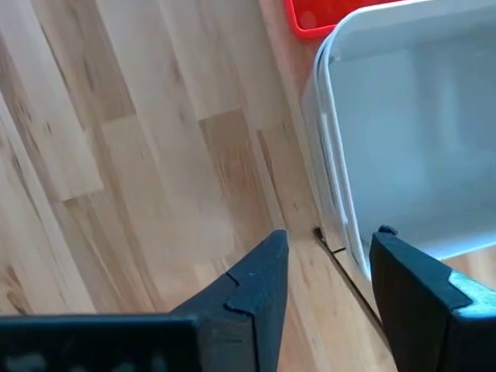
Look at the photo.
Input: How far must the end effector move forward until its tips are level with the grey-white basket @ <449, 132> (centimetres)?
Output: Around 18.1 centimetres.
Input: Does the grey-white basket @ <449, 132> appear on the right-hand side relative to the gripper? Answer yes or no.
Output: Yes.
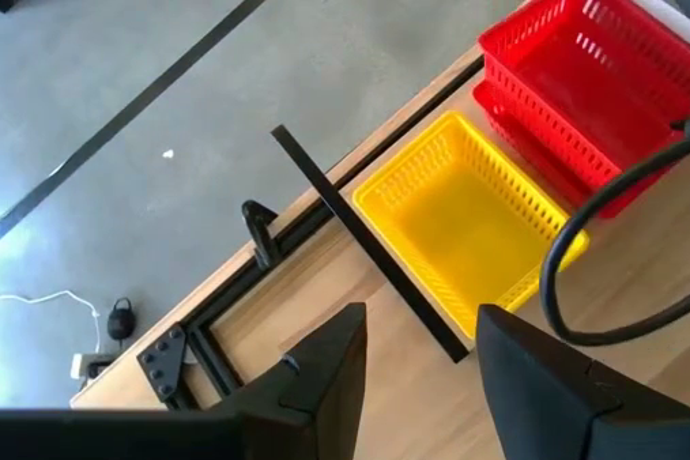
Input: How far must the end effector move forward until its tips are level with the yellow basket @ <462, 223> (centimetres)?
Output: Around 28.9 centimetres.
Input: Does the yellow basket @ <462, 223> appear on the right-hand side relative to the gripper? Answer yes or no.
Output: Yes.
